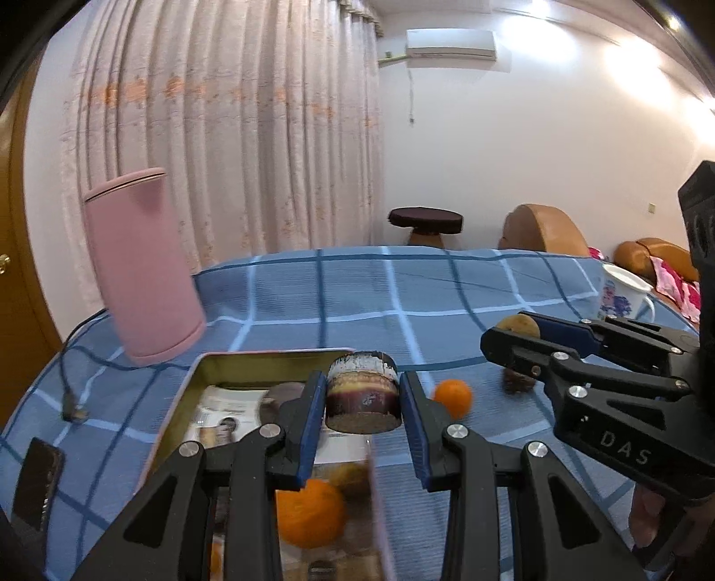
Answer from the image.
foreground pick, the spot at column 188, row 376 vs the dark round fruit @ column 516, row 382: spot at column 188, row 376
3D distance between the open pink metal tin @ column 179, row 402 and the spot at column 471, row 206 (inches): 104.7
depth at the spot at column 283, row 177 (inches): 49.0
